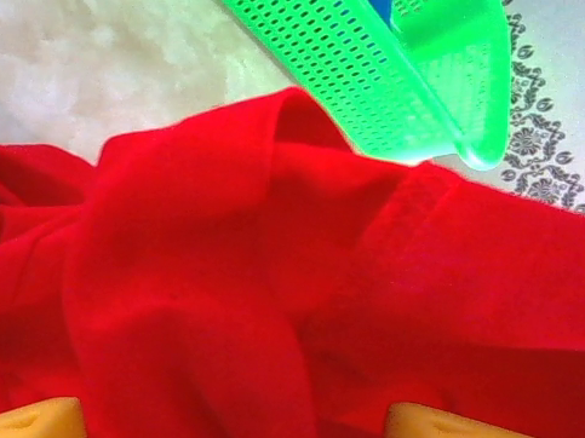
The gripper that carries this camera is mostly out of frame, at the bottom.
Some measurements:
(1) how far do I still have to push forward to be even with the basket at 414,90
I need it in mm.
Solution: Approx. 270 mm.
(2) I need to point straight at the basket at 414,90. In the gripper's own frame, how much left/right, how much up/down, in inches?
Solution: Go 4.8 in to the right and 1.1 in up.
